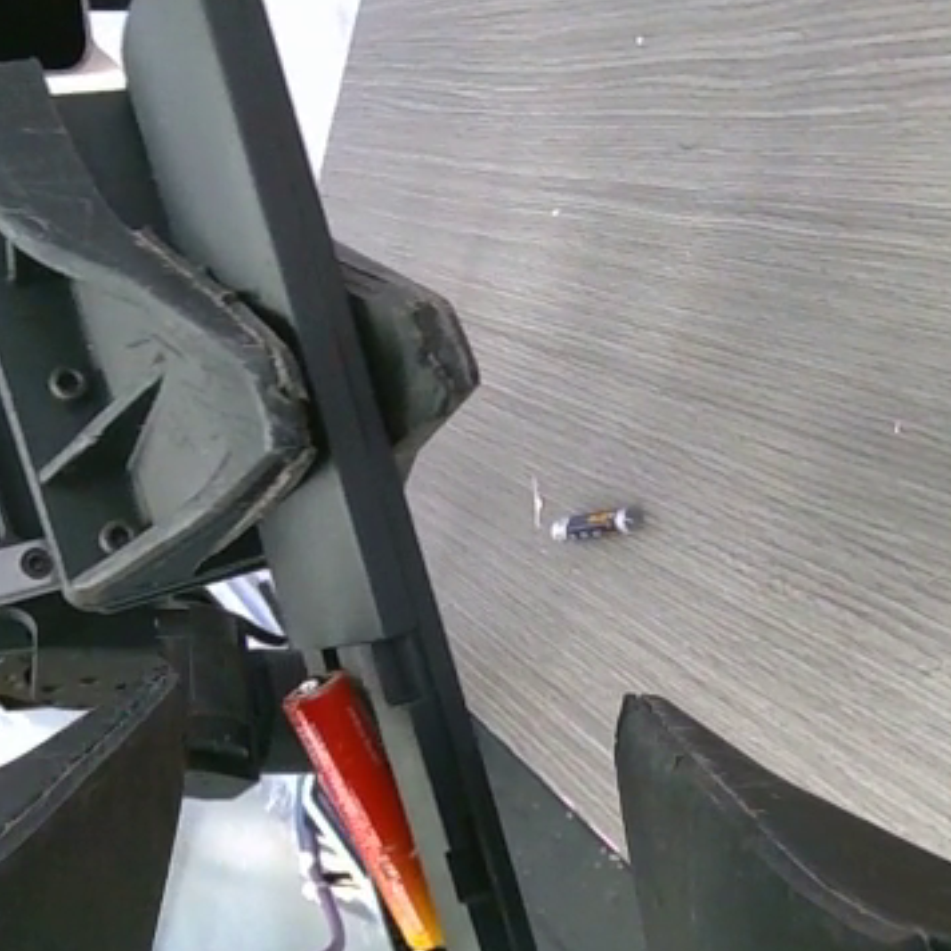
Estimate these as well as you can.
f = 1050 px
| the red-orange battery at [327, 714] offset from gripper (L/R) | left 1.0 centimetres |
